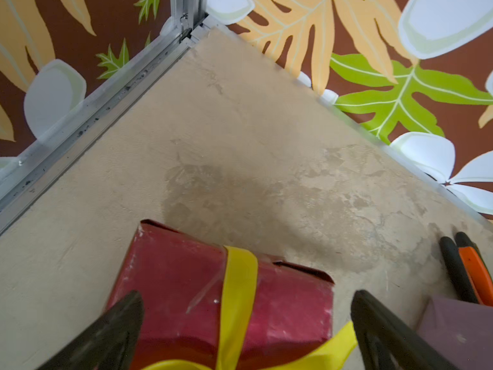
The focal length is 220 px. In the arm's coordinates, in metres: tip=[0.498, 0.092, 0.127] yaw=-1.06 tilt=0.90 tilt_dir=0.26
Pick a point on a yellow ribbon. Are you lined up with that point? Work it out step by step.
Yellow ribbon: at (323, 362)
Spot straight below the gripper: (234, 298)
Error right in the image ≈ 0.055 m
Error up in the image ≈ -0.033 m
Image right, in the arm's axes = (cos(yaw), sin(yaw)) = (cos(-1.06), sin(-1.06)) = (0.489, -0.872)
Image up, in the arm's axes = (-sin(yaw), cos(yaw)) = (0.872, 0.489)
Move = error right × image right + error up × image up = 0.055 × (0.489, -0.872) + (-0.033) × (0.872, 0.489) = (-0.002, -0.064) m
Target = tip + move = (0.498, 0.092) + (-0.002, -0.064) = (0.496, 0.028) m
Distance to move = √((-0.002)² + (-0.064)²) = 0.064 m
Lined up (within 0.02 m)? 0.064 ≥ 0.02, so no
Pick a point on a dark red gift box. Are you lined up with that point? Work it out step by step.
Dark red gift box: at (172, 267)
Spot straight below the gripper: (234, 298)
Error right in the image ≈ -0.035 m
Error up in the image ≈ 0.015 m
Image right, in the arm's axes = (cos(yaw), sin(yaw)) = (cos(-1.06), sin(-1.06)) = (0.489, -0.872)
Image up, in the arm's axes = (-sin(yaw), cos(yaw)) = (0.872, 0.489)
Move = error right × image right + error up × image up = -0.035 × (0.489, -0.872) + 0.015 × (0.872, 0.489) = (-0.004, 0.038) m
Target = tip + move = (0.498, 0.092) + (-0.004, 0.038) = (0.494, 0.130) m
Distance to move = √((-0.004)² + 0.038²) = 0.038 m
Lined up (within 0.02 m)? 0.038 ≥ 0.02, so no
